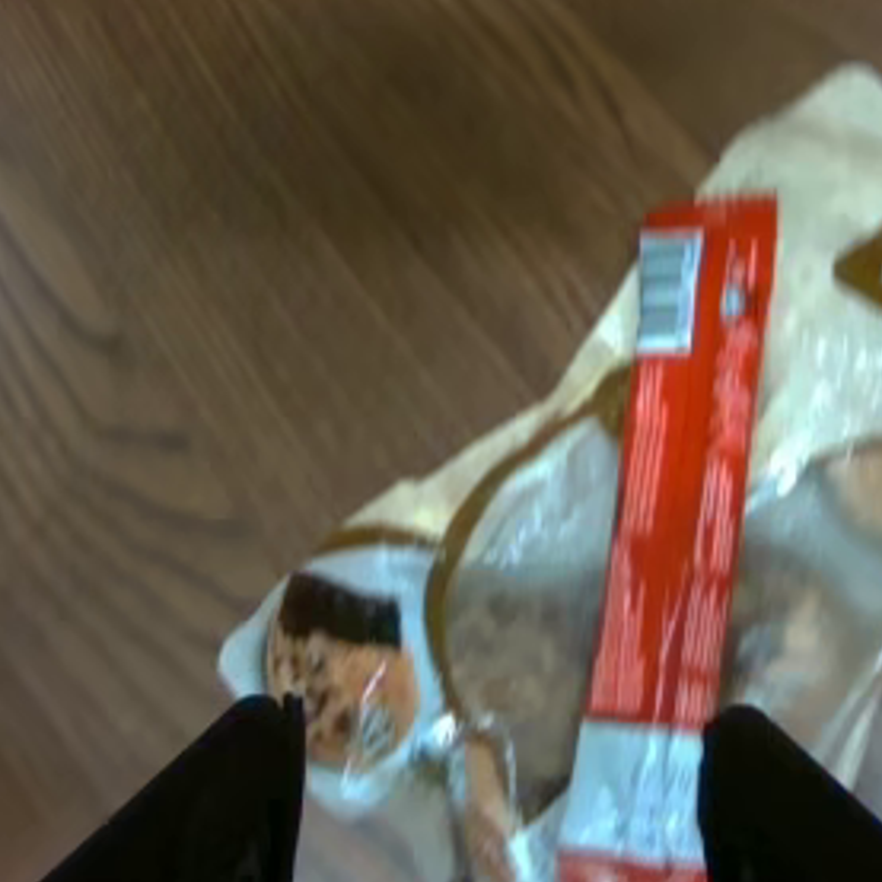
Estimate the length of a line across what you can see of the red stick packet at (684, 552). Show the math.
Real span ~ 2.7 cm
Edges: (611, 545), (738, 558)
Apparent span = sqrt((738 - 611)**2 + (558 - 545)**2) = 128 px
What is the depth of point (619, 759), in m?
0.205
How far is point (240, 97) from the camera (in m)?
0.319
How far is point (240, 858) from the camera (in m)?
0.077
